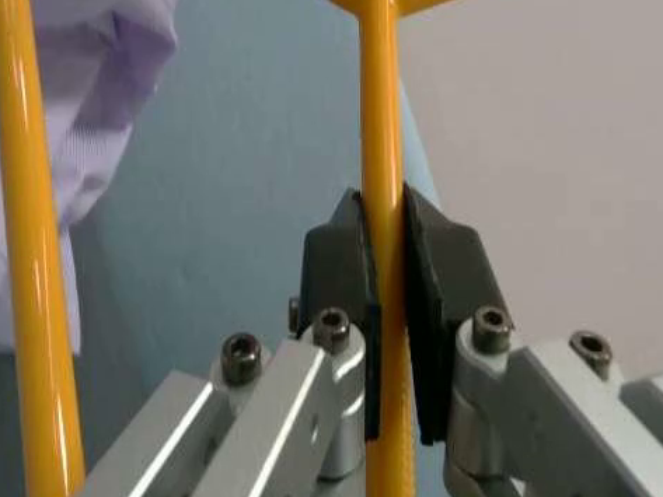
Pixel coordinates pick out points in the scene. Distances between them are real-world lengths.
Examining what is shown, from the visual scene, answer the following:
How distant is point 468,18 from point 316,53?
245 millimetres

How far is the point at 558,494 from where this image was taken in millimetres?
69

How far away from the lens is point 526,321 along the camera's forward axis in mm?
627

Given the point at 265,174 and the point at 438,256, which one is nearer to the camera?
the point at 438,256

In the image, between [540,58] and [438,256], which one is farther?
[540,58]

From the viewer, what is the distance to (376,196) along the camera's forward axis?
121mm

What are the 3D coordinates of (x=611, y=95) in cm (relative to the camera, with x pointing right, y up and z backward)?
(37.8, 15.4, -59.8)

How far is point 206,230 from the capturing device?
0.521 meters

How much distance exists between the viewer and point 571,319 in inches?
24.39

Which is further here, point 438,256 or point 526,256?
point 526,256

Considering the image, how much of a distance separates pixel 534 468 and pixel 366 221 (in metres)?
0.061

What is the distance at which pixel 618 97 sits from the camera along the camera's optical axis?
1.956 ft

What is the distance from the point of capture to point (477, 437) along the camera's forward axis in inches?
3.49

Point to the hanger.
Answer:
(381, 153)

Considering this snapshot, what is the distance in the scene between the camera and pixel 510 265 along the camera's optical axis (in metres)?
0.628

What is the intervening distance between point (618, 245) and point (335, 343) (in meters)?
0.649

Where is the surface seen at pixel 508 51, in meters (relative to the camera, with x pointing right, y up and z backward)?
(0.243, 0.204, -0.614)

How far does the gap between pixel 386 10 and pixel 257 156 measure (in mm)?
406
